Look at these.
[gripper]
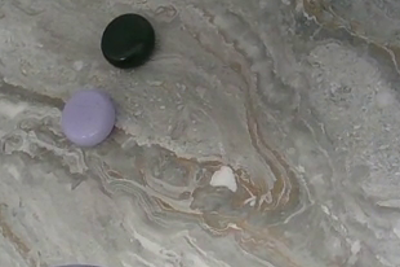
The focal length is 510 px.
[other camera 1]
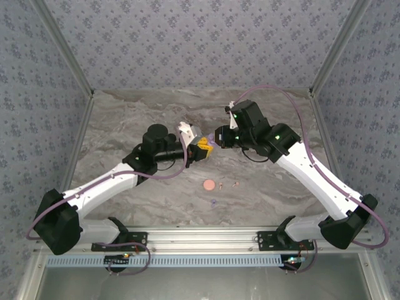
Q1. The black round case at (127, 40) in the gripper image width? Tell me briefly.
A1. Around 5 cm across.

